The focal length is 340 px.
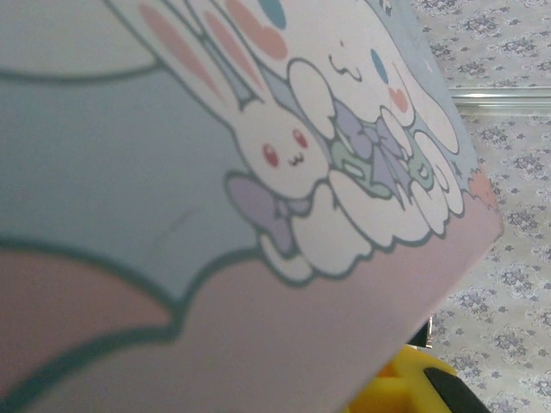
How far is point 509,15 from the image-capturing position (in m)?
0.52

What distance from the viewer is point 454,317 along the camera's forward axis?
2.113 feet

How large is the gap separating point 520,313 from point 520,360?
0.08 m

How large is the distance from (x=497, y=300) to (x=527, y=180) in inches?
9.59

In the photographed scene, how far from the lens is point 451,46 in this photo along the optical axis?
0.61 m

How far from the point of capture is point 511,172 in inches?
26.41

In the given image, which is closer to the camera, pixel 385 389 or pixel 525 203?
pixel 385 389

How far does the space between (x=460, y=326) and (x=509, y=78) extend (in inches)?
19.36

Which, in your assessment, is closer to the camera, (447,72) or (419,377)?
(419,377)

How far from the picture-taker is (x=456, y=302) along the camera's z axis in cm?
64.9

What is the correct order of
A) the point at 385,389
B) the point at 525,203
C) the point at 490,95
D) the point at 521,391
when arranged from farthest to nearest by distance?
the point at 490,95
the point at 525,203
the point at 521,391
the point at 385,389

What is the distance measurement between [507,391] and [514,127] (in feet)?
1.66

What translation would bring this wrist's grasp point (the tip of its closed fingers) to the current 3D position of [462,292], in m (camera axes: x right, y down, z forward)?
(0.354, 0.130, 0.558)

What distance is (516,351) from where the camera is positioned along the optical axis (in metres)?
0.59

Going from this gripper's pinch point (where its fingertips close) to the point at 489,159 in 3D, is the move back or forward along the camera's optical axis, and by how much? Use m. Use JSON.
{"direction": "forward", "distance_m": 0.600}

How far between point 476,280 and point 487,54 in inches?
16.59

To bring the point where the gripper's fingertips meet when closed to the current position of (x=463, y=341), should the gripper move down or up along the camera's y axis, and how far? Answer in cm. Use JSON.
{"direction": "down", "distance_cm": 21.7}

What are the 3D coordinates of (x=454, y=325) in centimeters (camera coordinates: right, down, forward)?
(33.3, 22.7, 64.0)

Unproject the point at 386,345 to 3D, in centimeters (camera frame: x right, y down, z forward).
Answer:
(2.0, 2.6, 6.3)

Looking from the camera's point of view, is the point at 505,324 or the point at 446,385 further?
the point at 505,324

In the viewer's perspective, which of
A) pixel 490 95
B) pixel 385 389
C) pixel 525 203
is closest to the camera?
pixel 385 389

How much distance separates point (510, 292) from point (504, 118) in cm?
35.6

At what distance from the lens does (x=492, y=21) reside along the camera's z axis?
1.775 feet

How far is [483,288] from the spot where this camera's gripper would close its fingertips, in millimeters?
680

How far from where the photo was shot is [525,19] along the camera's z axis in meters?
0.52

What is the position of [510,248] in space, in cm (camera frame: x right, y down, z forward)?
(44.1, 7.9, 64.0)

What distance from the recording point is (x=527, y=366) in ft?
1.92
